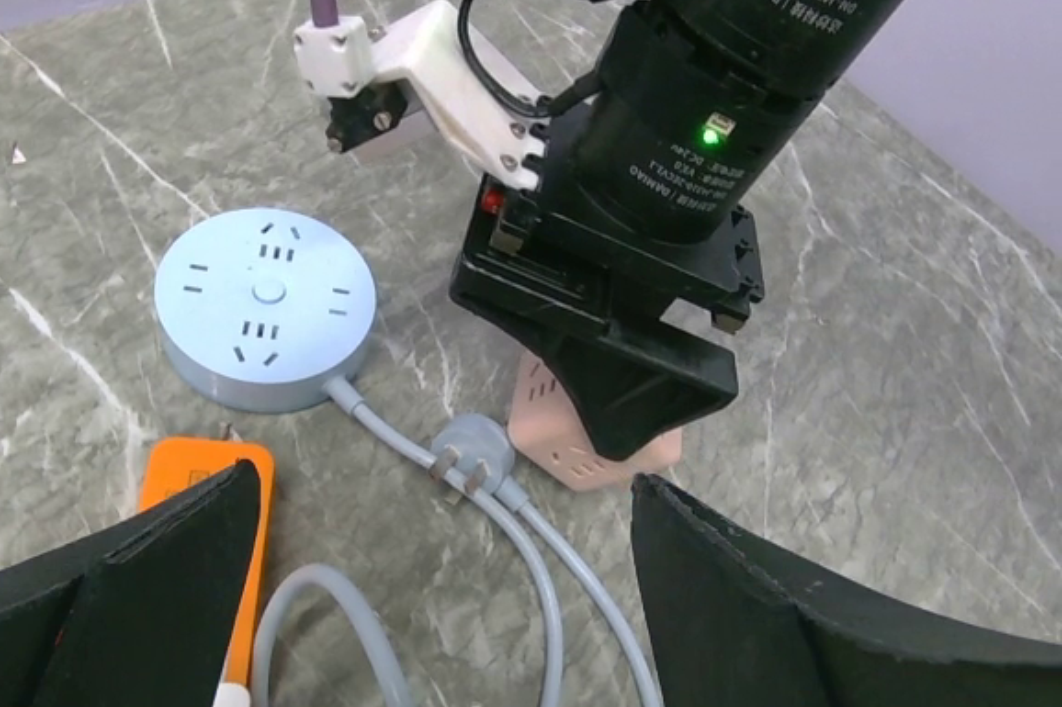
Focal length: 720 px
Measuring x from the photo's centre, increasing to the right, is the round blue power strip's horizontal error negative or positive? negative
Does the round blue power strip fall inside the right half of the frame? no
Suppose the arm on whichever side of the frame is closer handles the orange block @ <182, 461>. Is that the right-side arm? no
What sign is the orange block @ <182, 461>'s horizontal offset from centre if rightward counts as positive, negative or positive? negative
